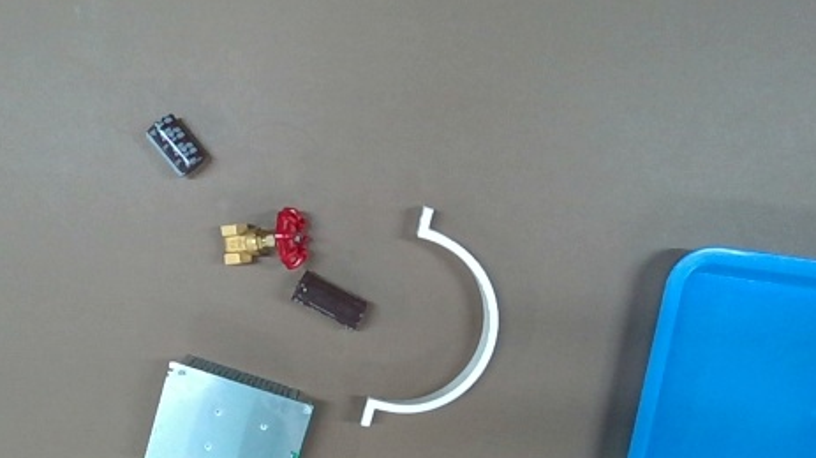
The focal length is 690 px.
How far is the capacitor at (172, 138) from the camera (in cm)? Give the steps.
Real span ≈ 5.3 cm
Edge pixels: (157, 120), (197, 169)
Span in pixels = √((197 - 157)² + (169 - 120)²) = 63 px
Depth = focal length × real span / span in pixels = 690 × 5.3 / 63 = 58.0 cm
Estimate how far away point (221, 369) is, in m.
0.620
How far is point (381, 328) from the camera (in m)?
0.612
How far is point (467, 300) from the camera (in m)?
0.604
